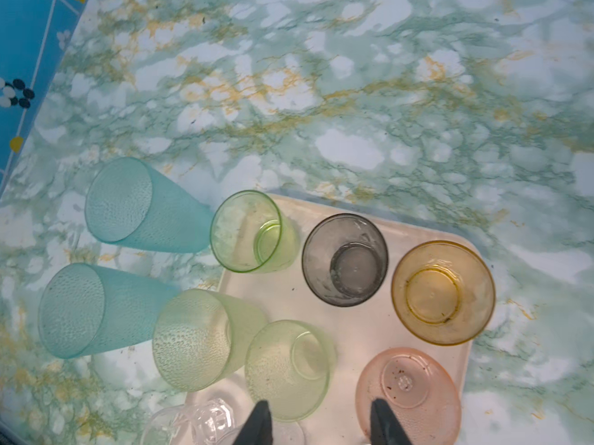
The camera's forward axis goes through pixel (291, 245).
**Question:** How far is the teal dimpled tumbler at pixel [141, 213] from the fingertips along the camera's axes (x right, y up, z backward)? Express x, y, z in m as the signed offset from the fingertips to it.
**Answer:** (-0.160, 0.076, -0.178)

